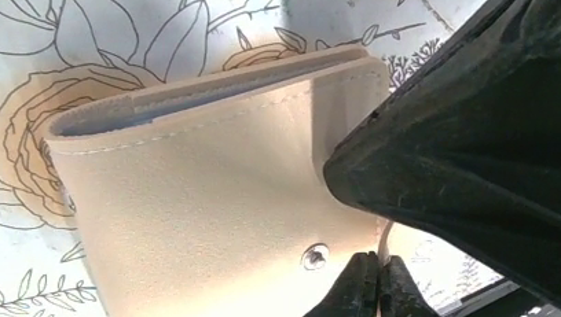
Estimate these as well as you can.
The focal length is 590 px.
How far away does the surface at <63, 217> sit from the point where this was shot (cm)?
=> 14.5cm.
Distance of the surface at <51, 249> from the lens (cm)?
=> 14.8cm.
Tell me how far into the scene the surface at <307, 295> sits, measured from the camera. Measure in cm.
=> 16.5cm.
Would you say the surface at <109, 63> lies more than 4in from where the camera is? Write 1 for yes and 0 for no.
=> 1
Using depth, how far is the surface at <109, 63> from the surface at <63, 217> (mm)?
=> 39mm.
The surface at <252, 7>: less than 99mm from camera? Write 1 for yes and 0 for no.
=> 0
